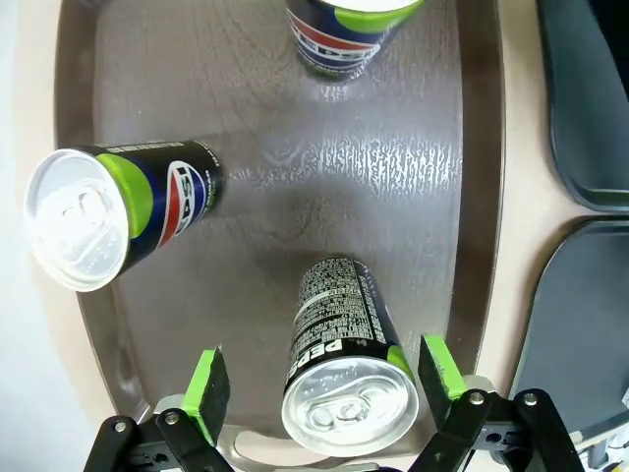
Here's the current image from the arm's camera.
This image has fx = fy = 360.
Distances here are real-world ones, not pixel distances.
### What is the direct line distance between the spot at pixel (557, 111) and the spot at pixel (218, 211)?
approx 9.7 in

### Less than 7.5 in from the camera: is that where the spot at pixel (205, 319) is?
nope

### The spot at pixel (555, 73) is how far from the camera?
Its depth is about 7.5 in.

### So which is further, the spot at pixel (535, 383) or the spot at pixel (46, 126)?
The spot at pixel (535, 383) is farther.

